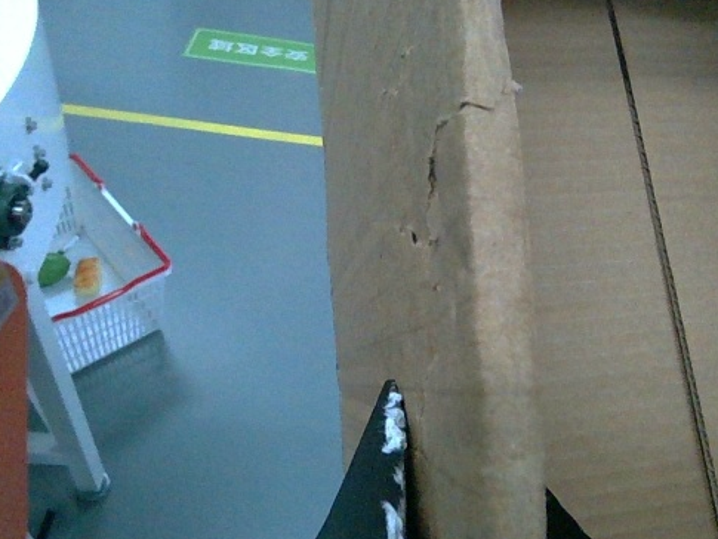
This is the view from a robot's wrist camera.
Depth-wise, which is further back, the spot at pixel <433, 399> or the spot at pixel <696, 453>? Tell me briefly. The spot at pixel <696, 453> is the more distant one.
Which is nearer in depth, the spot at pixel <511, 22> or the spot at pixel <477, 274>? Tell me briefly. I'd say the spot at pixel <477, 274>.
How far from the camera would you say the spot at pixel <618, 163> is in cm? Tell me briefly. Approximately 28.0 cm.
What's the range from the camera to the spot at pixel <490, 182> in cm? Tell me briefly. 6.1 cm or so.
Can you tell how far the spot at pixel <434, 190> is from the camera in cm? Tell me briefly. I'd say 7.2 cm.
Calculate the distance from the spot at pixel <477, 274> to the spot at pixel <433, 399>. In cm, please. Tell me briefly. They're about 2.2 cm apart.
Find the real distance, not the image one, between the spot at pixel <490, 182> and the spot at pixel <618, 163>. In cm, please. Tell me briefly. I'd say 24.8 cm.
